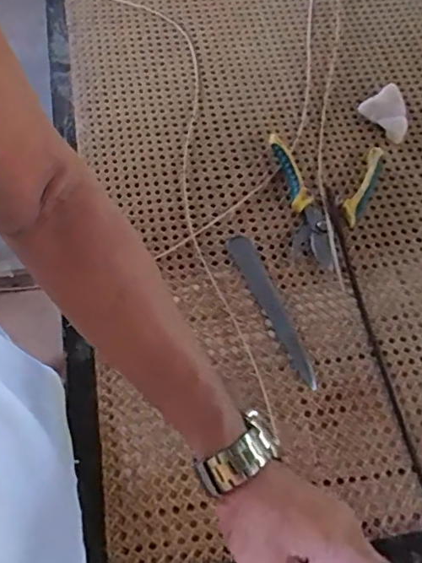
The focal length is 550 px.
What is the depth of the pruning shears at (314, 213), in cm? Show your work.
Edges: (272, 134), (335, 270)
Real span across the view ≈ 17.8 cm
Span in pixels = √((335 - 272)² + (270 - 134)²) = 150 px
Distance = focal length × real span / span in pixels = 550 × 17.8 / 150 = 65.3 cm
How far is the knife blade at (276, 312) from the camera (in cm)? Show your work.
Edges: (231, 236), (316, 386)
Real span across the view ≈ 18.6 cm
Span in pixels = √((316 - 231)² + (386 - 236)²) = 172 px
Distance = focal length × real span / span in pixels = 550 × 18.6 / 172 = 59.5 cm
